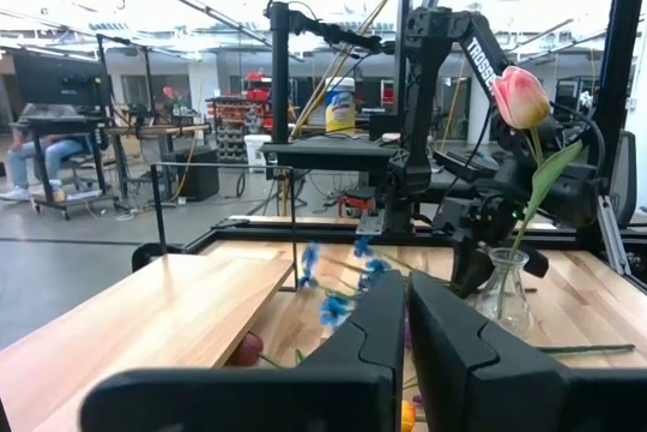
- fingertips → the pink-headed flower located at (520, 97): 42.4 cm.
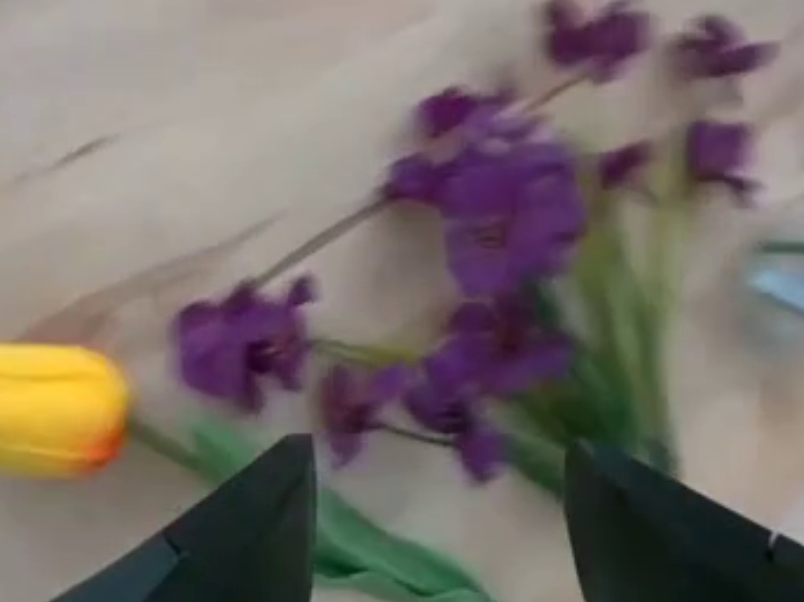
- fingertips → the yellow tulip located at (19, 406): 10.6 cm.
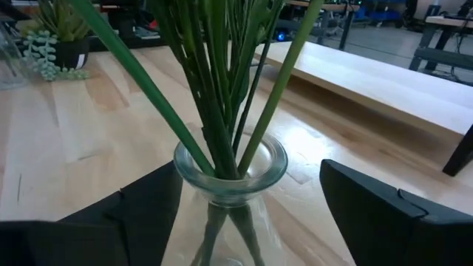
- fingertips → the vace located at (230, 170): 2.2 cm.
